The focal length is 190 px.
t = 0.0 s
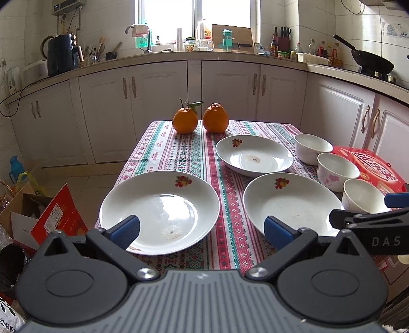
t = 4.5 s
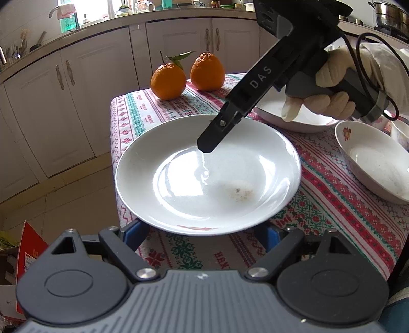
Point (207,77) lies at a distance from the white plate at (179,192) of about 306 mm.
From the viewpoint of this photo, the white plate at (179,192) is 173 mm away.
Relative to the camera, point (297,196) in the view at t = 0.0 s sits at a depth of 319 mm.
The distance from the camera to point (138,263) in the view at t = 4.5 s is 67 mm.
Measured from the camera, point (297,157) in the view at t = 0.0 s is 465 mm away.
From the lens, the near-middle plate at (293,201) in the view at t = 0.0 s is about 311 mm away.
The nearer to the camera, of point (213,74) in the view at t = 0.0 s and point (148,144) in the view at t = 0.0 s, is point (148,144) in the view at t = 0.0 s.
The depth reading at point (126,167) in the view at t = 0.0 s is 416 mm.
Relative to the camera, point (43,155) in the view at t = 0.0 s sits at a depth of 1211 mm.
